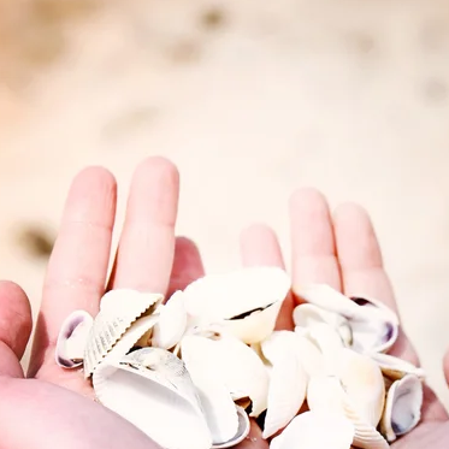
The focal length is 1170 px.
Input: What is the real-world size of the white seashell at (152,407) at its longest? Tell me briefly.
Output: About 0.050 m.
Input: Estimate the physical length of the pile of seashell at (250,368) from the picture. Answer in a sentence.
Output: It comes to about 0.142 m.
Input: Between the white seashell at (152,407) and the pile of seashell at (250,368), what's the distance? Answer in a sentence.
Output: I'd say 0.046 m.
